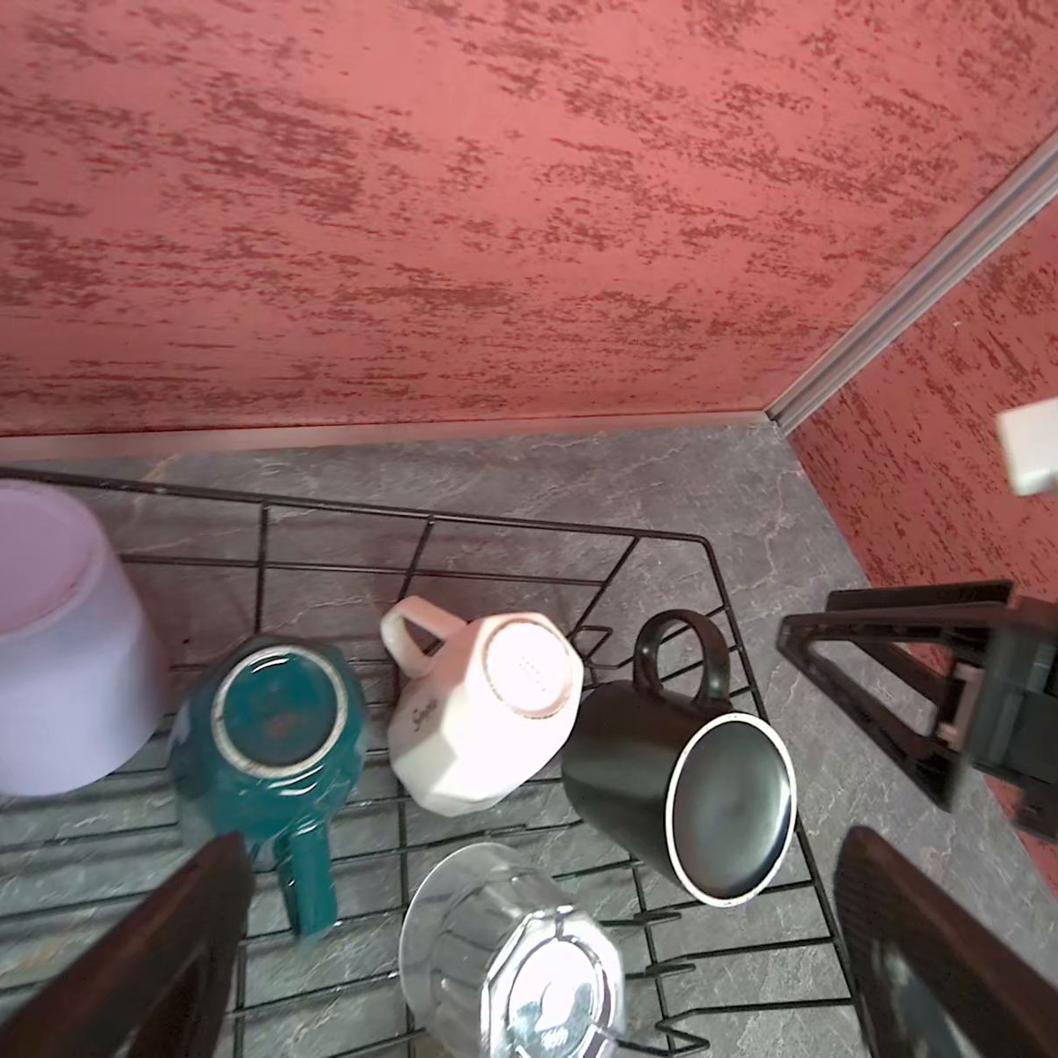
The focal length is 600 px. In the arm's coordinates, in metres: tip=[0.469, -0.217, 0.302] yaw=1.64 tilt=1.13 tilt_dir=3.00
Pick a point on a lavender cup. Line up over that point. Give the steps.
Lavender cup: at (4, 631)
Spot straight below the gripper: (304, 949)
Error right in the picture ≈ -0.127 m
Error up in the picture ≈ 0.074 m
Picture right, in the arm's axes = (cos(yaw), sin(yaw)) = (cos(1.64), sin(1.64)) = (-0.069, 0.998)
Picture up, in the arm's axes = (-sin(yaw), cos(yaw)) = (-0.998, -0.069)
Move = error right × picture right + error up × picture up = -0.127 × (-0.069, 0.998) + 0.074 × (-0.998, -0.069) = (-0.065, -0.132) m
Target = tip + move = (0.469, -0.217) + (-0.065, -0.132) = (0.404, -0.349) m
Distance to move = √((-0.065)² + (-0.132)²) = 0.147 m
Lined up to begin with (within 0.02 m)? 0.147 ≥ 0.02, so no
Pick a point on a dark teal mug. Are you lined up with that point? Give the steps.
Dark teal mug: at (269, 724)
Spot straight below the gripper: (304, 949)
Error right in the picture ≈ -0.043 m
Error up in the picture ≈ 0.061 m
Picture right, in the arm's axes = (cos(yaw), sin(yaw)) = (cos(1.64), sin(1.64)) = (-0.069, 0.998)
Picture up, in the arm's axes = (-sin(yaw), cos(yaw)) = (-0.998, -0.069)
Move = error right × picture right + error up × picture up = -0.043 × (-0.069, 0.998) + 0.061 × (-0.998, -0.069) = (-0.058, -0.047) m
Target = tip + move = (0.469, -0.217) + (-0.058, -0.047) = (0.411, -0.264) m
Distance to move = √((-0.058)² + (-0.047)²) = 0.075 m
Lined up (within 0.02 m)? 0.075 ≥ 0.02, so no
